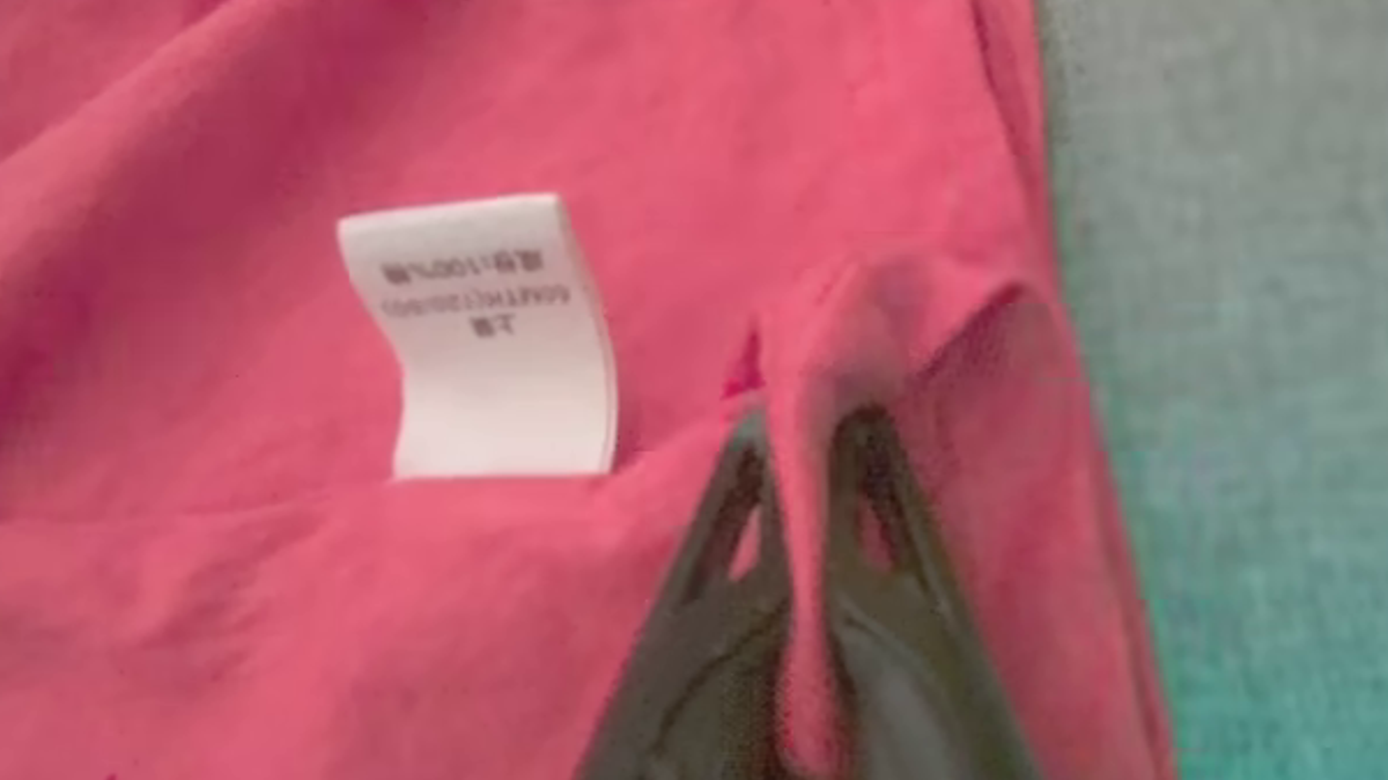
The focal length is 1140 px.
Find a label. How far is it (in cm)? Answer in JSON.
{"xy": [480, 339], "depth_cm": 12.4}
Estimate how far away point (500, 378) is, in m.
0.125
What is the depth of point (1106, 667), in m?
0.102
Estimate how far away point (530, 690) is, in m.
0.109
